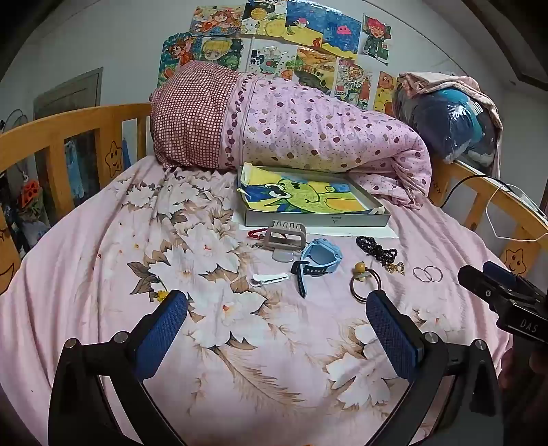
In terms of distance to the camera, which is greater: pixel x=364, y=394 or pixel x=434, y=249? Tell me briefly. Between pixel x=434, y=249 and pixel x=364, y=394, the one that lies farther from the camera is pixel x=434, y=249.
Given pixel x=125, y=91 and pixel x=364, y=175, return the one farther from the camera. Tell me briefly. Of pixel x=125, y=91 and pixel x=364, y=175, the one with the larger depth is pixel x=125, y=91.
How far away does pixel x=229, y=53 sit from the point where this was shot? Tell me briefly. From the viewpoint of this photo, pixel x=229, y=53 is 861 millimetres away.
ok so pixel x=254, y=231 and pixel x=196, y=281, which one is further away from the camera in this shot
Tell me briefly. Ranking pixel x=254, y=231 and pixel x=196, y=281 by depth, the farther comes out as pixel x=254, y=231.
